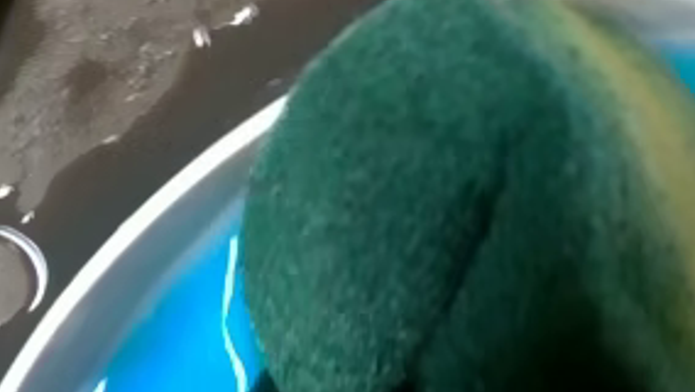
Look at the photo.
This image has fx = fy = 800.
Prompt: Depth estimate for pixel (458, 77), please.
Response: That's 3.3in.

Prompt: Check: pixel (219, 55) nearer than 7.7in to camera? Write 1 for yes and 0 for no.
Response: 1

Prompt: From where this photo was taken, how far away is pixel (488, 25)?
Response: About 3.3in from the camera.

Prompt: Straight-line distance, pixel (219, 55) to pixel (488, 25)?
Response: About 1.3in.

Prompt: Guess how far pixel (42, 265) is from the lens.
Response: Roughly 4.1in.

